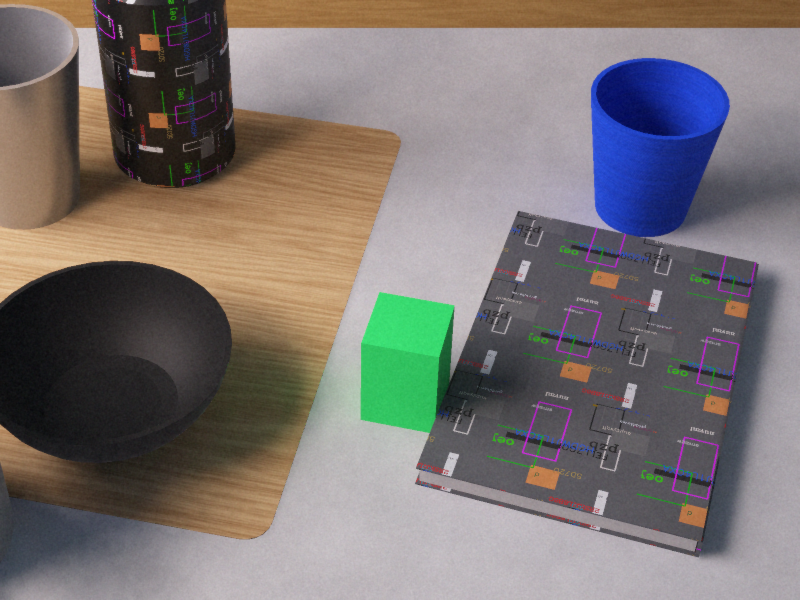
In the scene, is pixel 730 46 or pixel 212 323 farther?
pixel 730 46

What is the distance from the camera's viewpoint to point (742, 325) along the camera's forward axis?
77.8cm

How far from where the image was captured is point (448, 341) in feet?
2.371

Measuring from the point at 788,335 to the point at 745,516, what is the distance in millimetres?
131

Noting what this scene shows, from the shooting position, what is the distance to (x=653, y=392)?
74.1cm

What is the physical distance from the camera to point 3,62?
0.832 metres

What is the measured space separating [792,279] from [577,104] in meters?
0.195

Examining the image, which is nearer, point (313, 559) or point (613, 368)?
point (313, 559)

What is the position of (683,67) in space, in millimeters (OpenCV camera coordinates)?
(162, -132, 835)

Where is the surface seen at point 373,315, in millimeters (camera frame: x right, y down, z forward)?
(-13, 8, 715)

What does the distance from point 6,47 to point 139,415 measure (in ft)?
0.789

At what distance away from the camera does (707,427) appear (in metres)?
0.724

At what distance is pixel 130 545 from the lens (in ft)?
2.229

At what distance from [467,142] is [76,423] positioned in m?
0.315

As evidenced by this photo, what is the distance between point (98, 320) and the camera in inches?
29.94

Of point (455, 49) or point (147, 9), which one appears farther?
point (455, 49)

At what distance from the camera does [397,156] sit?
2.940 feet
